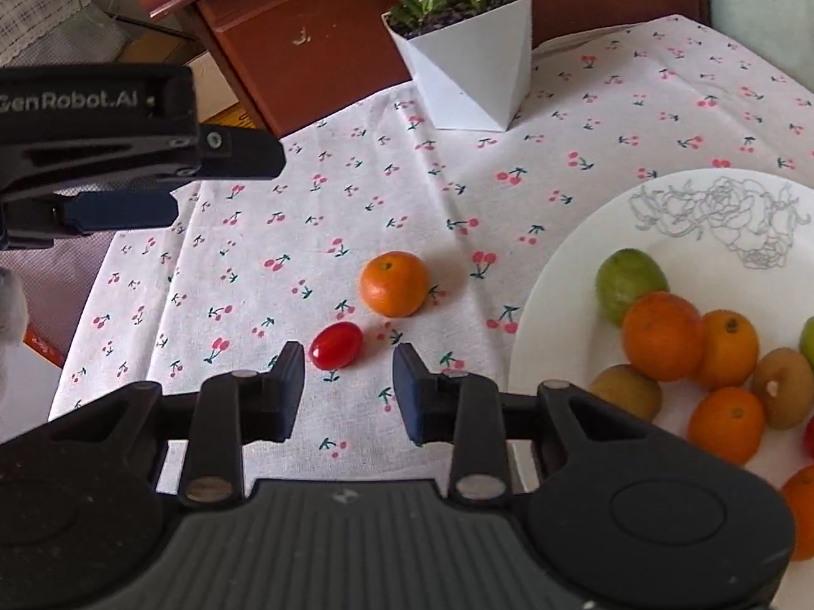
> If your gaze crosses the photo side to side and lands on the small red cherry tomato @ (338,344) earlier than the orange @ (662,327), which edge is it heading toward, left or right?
right
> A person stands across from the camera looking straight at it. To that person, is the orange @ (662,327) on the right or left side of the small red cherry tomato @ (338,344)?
left
